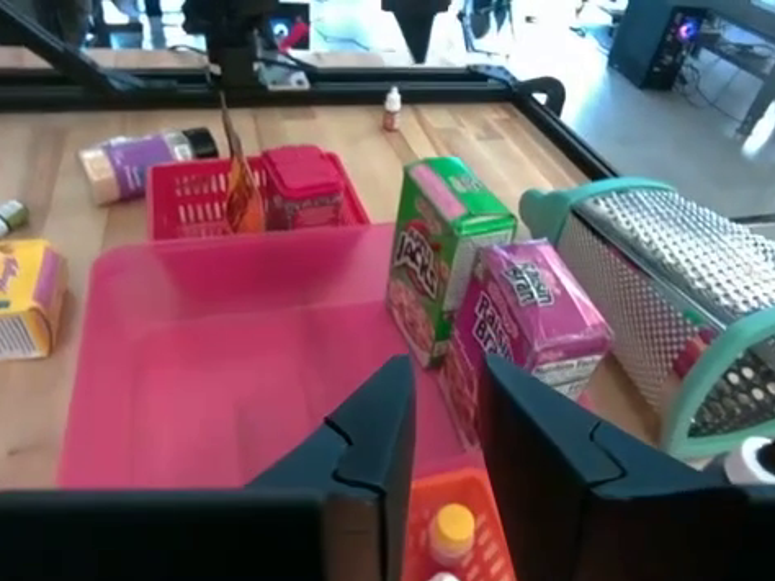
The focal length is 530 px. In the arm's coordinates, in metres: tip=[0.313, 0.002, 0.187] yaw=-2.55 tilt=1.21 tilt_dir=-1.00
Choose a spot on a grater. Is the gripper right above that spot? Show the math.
Grater: at (720, 311)
Spot straight below the gripper: below the picture
Gap right in the picture ≈ 0.167 m
Gap up in the picture ≈ 0.139 m
Picture right, in the arm's axes = (cos(yaw), sin(yaw)) = (cos(-2.55), sin(-2.55)) = (-0.830, -0.558)
Picture up, in the arm's axes = (-sin(yaw), cos(yaw)) = (0.558, -0.830)
Move = gap right × picture right + gap up × picture up = 0.167 × (-0.830, -0.558) + 0.139 × (0.558, -0.830) = (-0.061, -0.209) m
Goal = tip + move = (0.313, 0.002) + (-0.061, -0.209) = (0.252, -0.207) m
Distance to move = √((-0.061)² + (-0.209)²) = 0.218 m
Lined up (within 0.02 m)? 0.218 ≥ 0.02, so no
